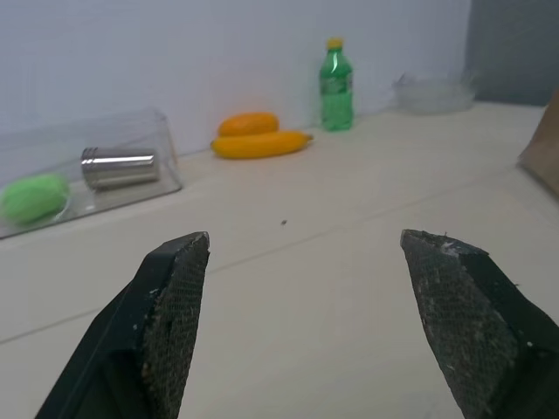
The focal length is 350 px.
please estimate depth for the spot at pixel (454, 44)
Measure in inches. 32.1 inches
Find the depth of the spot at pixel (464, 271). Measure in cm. 7.1 centimeters
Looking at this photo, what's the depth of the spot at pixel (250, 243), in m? 0.309 meters
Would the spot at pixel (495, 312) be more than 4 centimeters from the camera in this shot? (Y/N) Y
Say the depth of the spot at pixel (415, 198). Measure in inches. 13.7 inches
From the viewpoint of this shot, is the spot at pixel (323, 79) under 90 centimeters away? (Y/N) Y
